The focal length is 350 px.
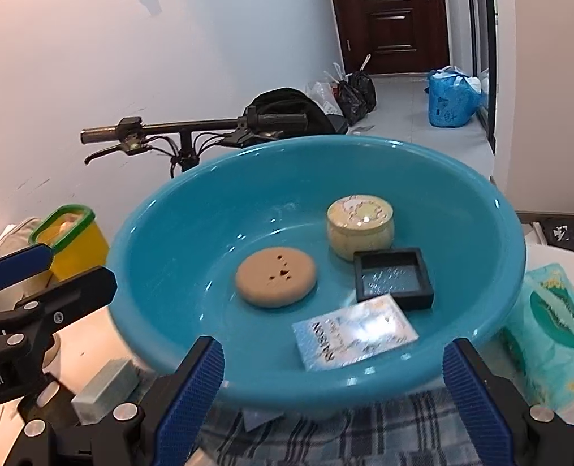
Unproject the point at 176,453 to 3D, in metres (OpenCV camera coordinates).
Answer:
(-0.029, 0.054, 0.071)

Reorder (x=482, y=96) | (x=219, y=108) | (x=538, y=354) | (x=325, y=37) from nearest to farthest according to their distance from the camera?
(x=538, y=354) → (x=219, y=108) → (x=482, y=96) → (x=325, y=37)

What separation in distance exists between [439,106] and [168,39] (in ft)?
6.103

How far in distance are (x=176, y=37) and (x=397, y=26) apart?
2.896 metres

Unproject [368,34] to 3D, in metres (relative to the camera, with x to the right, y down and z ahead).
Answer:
(0.822, -2.183, 3.288)

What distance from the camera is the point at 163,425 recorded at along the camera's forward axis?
7.0 centimetres

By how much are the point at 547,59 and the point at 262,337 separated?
4.259 ft

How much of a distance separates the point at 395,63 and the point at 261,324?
3.845 m

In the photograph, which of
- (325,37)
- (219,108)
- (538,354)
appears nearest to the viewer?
(538,354)

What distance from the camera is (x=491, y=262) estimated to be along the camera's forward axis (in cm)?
21.6

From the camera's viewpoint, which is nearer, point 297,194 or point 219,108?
point 297,194

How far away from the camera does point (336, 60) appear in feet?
10.933

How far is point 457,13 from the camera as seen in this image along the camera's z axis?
2406 millimetres

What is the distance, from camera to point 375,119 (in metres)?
2.570

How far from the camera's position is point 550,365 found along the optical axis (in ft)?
0.572

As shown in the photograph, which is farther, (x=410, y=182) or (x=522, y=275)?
(x=410, y=182)

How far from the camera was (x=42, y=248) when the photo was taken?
0.191 m

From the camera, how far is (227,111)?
1589 millimetres

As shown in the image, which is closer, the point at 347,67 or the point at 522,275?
the point at 522,275

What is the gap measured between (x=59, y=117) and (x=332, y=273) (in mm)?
891

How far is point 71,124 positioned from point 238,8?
1.198 m

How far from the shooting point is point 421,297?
0.280m

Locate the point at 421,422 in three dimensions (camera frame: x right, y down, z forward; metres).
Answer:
(0.095, 0.139, 0.212)
